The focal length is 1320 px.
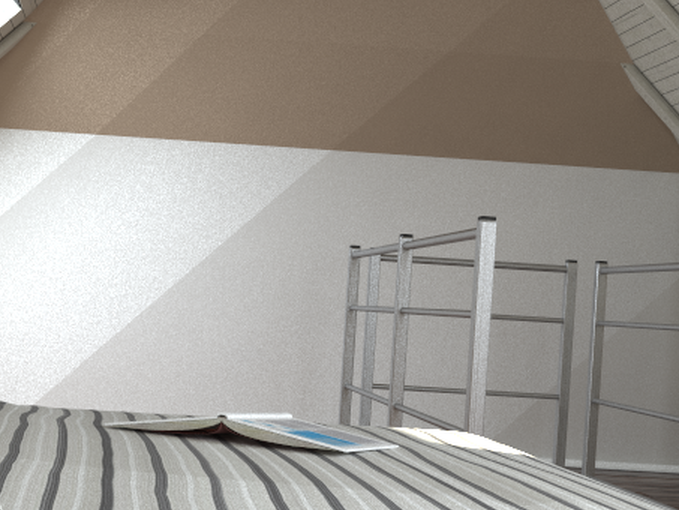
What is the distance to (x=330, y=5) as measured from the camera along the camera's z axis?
533cm

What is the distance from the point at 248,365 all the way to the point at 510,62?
1656 millimetres

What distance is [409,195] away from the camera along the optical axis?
575 cm

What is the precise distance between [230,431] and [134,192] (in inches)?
166

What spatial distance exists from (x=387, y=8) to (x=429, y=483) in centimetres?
431

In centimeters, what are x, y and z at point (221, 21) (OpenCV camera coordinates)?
(-48, -93, 532)

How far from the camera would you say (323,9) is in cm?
533

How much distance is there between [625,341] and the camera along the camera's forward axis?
232 inches

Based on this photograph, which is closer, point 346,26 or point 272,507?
point 272,507

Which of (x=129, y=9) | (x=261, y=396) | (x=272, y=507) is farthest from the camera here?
(x=261, y=396)

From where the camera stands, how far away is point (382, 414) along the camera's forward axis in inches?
225

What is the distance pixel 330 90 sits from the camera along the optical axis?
554 centimetres

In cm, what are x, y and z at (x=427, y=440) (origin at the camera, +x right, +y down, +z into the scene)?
(11, 24, 175)

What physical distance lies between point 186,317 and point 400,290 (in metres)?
2.25

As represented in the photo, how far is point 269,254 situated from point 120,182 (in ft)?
2.31

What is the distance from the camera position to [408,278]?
3489mm

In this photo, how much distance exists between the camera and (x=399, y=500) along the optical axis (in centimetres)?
110

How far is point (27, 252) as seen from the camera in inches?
216

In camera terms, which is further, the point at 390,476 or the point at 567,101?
the point at 567,101

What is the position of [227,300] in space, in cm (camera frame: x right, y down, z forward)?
(-48, 20, 561)

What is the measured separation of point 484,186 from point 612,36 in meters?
0.80

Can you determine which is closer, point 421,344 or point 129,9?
point 129,9

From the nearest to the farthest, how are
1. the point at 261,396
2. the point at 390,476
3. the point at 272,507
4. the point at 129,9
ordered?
1. the point at 272,507
2. the point at 390,476
3. the point at 129,9
4. the point at 261,396
